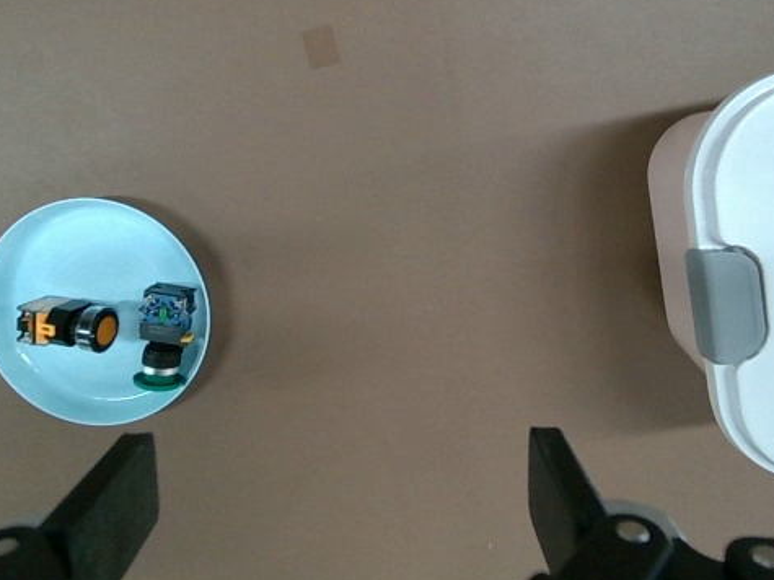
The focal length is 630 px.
1. Would a rightward motion of the gripper carry it away from the switch near (69, 328)?
Yes.
2. As pictured, is the plate near (41, 279) to the left or the right of the gripper fingers?
Left.
3. Would 0.7 m of travel straight ahead put the fingertips further forward than the plate near (41, 279)?
Yes.
